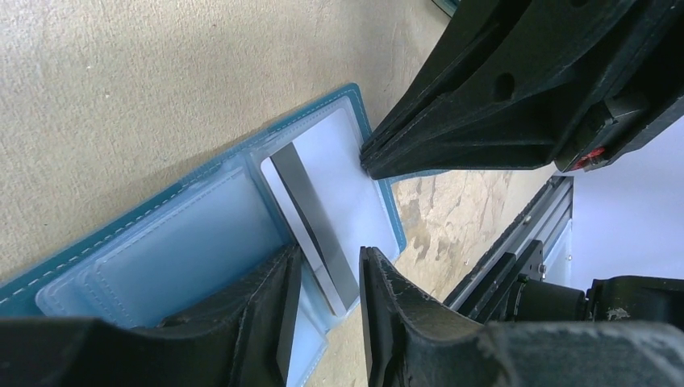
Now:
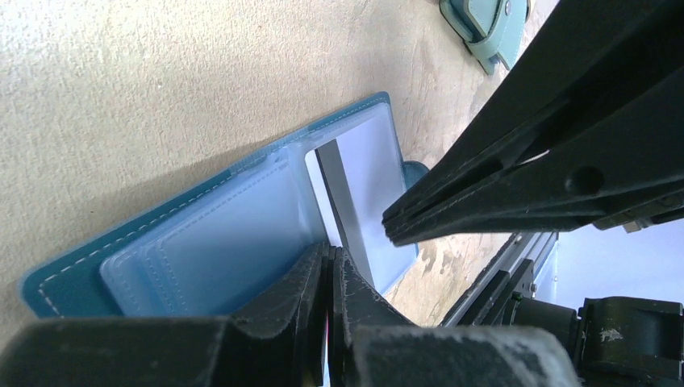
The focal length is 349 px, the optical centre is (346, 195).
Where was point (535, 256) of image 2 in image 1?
[545, 236]
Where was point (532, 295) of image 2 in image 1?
[542, 276]
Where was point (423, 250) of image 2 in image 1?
[415, 238]
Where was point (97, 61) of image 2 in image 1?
[36, 76]
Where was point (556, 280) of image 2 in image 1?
[570, 259]
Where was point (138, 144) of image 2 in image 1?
[89, 155]
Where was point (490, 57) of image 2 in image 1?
hidden
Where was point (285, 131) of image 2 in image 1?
[251, 129]
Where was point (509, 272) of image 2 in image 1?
[515, 255]
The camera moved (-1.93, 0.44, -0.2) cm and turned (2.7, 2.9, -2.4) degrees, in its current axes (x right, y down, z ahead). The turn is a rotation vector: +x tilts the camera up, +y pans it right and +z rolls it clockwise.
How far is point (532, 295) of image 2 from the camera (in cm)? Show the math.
Match in image 1: (542, 276)
Lens distortion: small
With the camera's turn undone = (542, 276) rotated by (-2.7, -2.9, 2.4) degrees = (518, 299)
Parallax in x = 518 - 532 = -14 px
Pixels from centre = 518 - 346 = 172 px
Depth = (focal length × move right - pixels from centre × move ahead) / parallax = (349 × (-1.93) - 172 × (-0.2)) / (-14) = (-673.57 - (-34.4)) / (-14) = -639.17 / (-14) = 45.7 cm
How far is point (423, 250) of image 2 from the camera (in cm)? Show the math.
Match in image 1: (415, 238)
Lens distortion: small
With the camera's turn undone = (415, 238) rotated by (-2.7, -2.9, 2.4) degrees = (395, 257)
Parallax in x = 395 - 423 = -28 px
Pixels from centre = 395 - 346 = 49 px
Depth = (focal length × move right - pixels from centre × move ahead) / parallax = (349 × (-1.93) - 49 × (-0.2)) / (-28) = (-673.57 - (-9.8)) / (-28) = -663.77 / (-28) = 23.7 cm
